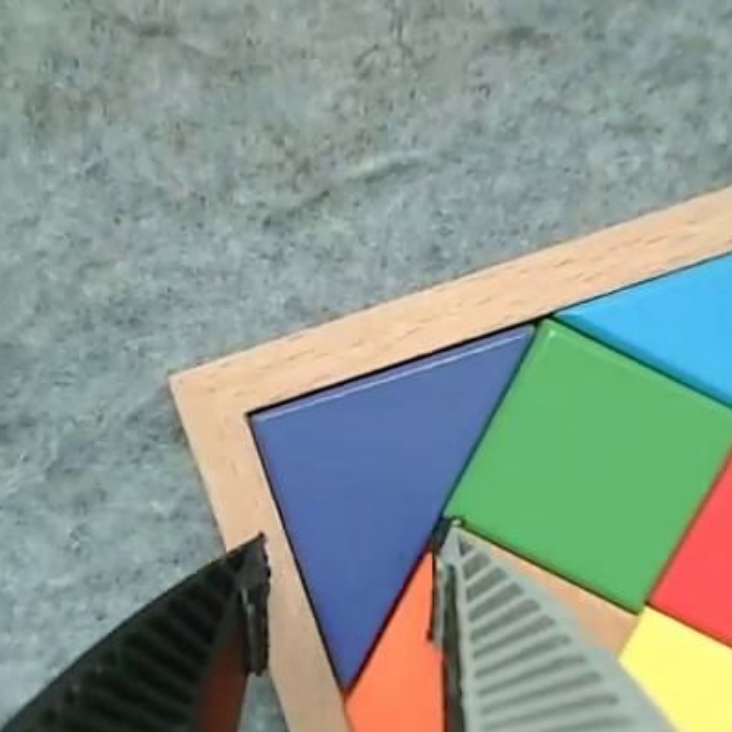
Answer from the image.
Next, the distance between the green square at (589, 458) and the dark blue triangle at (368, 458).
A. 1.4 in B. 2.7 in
A. 1.4 in
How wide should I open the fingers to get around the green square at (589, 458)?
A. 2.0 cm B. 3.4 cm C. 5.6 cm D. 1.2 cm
B. 3.4 cm
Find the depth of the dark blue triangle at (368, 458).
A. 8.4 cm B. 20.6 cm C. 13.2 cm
C. 13.2 cm
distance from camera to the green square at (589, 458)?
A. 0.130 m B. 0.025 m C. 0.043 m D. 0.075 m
A. 0.130 m
